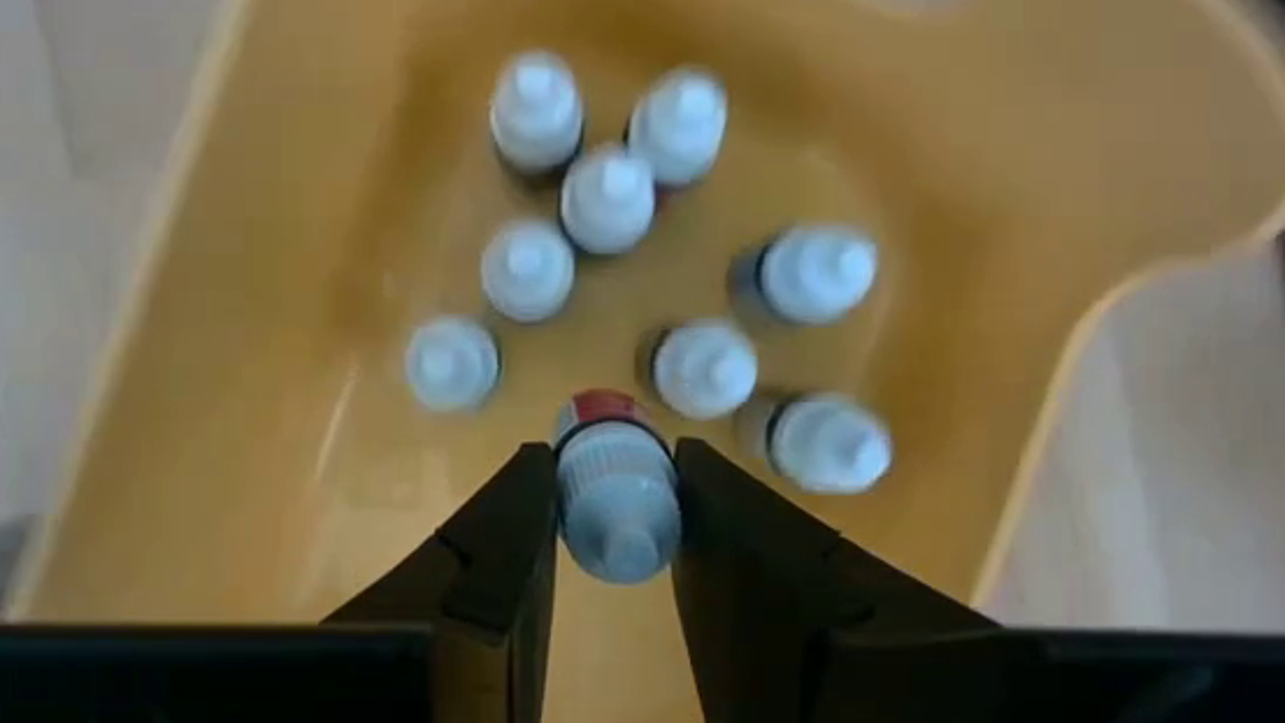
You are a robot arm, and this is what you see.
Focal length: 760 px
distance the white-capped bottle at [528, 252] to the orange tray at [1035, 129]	9 cm
